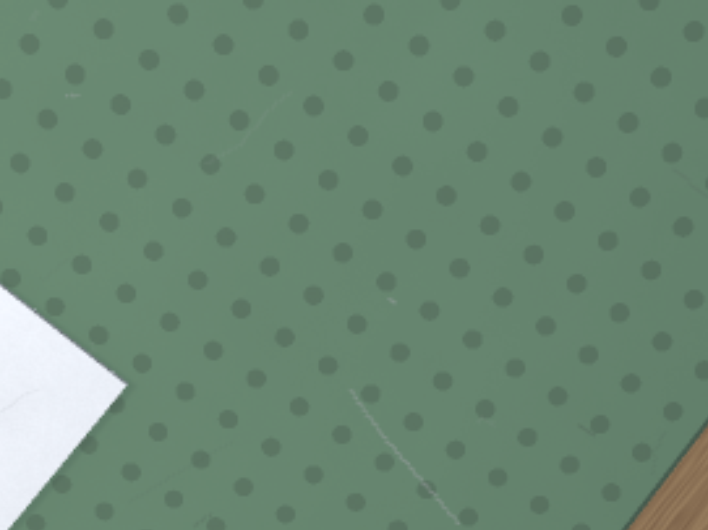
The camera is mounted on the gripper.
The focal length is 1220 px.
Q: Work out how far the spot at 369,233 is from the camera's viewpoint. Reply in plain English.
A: Depth: 0.269 m.
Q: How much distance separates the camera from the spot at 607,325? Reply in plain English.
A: Depth: 0.272 m.
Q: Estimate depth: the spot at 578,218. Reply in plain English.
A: The depth is 0.268 m.
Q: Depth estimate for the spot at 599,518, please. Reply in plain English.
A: Depth: 0.281 m.
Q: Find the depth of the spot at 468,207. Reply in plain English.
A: Somewhere near 0.268 m.
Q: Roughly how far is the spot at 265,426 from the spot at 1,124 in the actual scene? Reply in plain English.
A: Best guess: 0.089 m.
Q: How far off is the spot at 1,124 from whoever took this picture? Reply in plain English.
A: I'd estimate 0.267 m.
